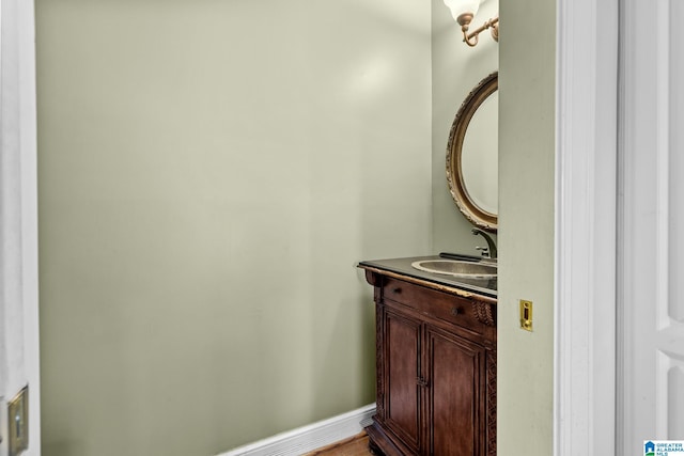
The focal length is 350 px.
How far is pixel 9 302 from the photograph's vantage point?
343mm

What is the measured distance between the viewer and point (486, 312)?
44.0 inches

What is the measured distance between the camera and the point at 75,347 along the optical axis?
4.51ft

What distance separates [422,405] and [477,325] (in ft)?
1.69

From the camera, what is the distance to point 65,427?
137 centimetres

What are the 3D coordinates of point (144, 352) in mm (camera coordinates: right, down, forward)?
(-838, 532, 1485)

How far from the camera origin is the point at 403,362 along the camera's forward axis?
161 centimetres

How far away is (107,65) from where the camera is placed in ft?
4.58

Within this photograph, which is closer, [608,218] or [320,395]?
[608,218]

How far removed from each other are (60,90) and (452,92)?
6.19 ft

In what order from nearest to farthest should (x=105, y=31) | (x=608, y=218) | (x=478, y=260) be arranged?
1. (x=608, y=218)
2. (x=105, y=31)
3. (x=478, y=260)

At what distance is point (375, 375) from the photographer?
2.05m

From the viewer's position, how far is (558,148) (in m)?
0.80

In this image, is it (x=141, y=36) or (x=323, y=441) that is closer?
(x=141, y=36)

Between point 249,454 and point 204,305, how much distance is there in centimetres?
75

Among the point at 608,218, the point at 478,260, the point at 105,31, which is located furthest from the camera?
the point at 478,260

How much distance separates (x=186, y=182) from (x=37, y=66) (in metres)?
0.65

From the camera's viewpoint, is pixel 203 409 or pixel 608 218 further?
pixel 203 409

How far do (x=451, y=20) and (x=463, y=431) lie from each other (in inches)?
83.3

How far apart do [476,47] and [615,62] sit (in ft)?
3.85

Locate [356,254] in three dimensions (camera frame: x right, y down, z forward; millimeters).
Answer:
(82, 151, 1976)

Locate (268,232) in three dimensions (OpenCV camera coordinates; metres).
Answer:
(-0.36, 0.02, 1.73)

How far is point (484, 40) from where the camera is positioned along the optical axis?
1814 millimetres
